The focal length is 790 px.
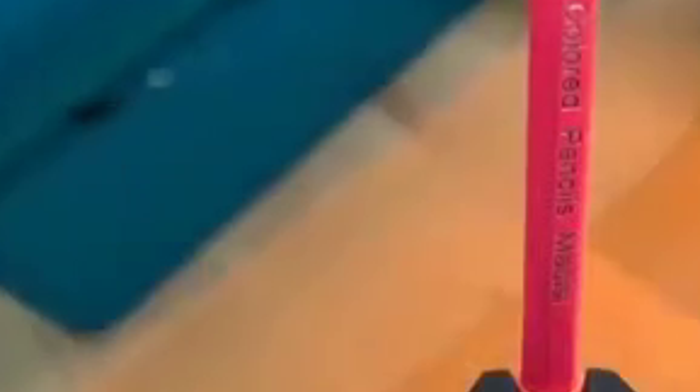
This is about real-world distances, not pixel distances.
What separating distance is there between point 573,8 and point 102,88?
0.397 metres

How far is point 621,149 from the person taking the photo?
261 millimetres

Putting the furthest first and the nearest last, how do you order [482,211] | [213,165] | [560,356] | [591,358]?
[213,165] > [482,211] > [591,358] > [560,356]

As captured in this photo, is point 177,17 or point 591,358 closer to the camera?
point 591,358

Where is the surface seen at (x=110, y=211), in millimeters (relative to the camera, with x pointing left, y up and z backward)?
(80, -6, -285)

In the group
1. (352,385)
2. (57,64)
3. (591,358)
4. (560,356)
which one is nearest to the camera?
(560,356)

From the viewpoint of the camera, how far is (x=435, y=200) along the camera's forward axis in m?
0.289

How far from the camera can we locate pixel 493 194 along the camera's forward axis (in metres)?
0.279

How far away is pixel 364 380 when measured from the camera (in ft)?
0.797

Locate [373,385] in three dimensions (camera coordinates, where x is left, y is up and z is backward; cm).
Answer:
(-0.8, -5.9, -24.0)

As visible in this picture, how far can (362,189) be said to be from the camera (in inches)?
12.14

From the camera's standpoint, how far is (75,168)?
10.68 inches

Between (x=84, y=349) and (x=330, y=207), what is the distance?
10.6 cm

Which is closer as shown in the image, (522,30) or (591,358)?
(591,358)

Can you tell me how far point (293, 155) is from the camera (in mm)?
329

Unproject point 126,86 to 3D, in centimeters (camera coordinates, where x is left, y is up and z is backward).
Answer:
(11.2, 5.5, -43.7)

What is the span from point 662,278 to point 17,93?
1.110ft

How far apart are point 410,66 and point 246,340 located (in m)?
0.144

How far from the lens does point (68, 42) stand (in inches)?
17.27

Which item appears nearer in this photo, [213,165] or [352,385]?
[352,385]

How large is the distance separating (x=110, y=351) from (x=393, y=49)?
0.537 feet

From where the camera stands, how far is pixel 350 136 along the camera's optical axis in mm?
334

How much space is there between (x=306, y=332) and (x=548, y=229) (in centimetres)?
19.1
